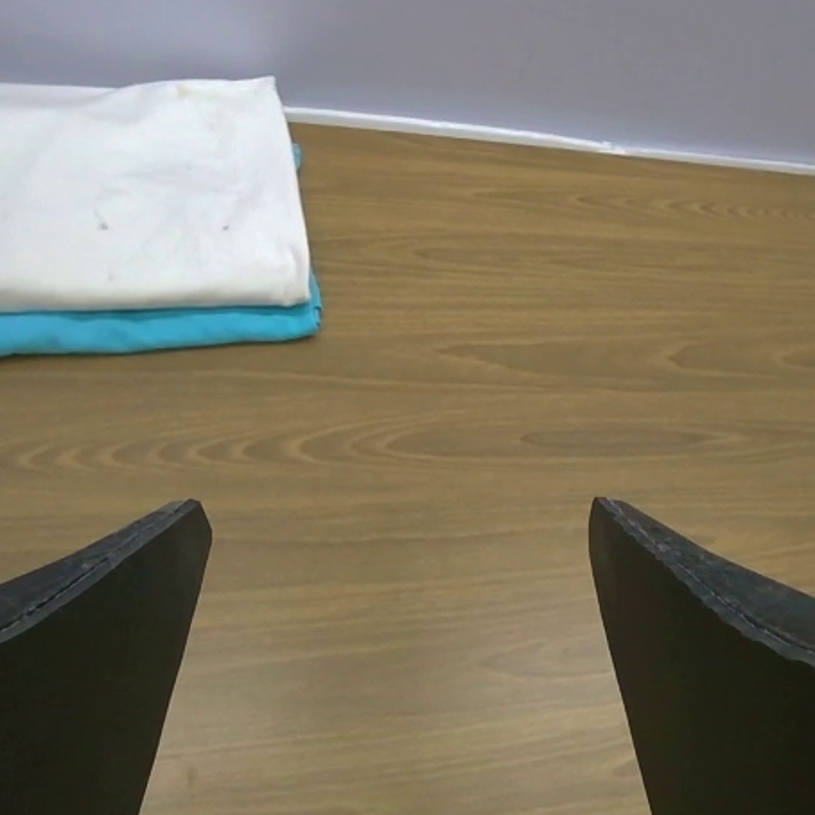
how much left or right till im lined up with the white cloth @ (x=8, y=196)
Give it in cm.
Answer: Roughly 25.3 cm left for the white cloth @ (x=8, y=196).
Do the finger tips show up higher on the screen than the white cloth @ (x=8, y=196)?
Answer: No.
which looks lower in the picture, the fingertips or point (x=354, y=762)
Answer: Point (x=354, y=762) is lower in the picture.
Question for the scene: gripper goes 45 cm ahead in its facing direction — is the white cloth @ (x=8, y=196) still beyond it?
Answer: no
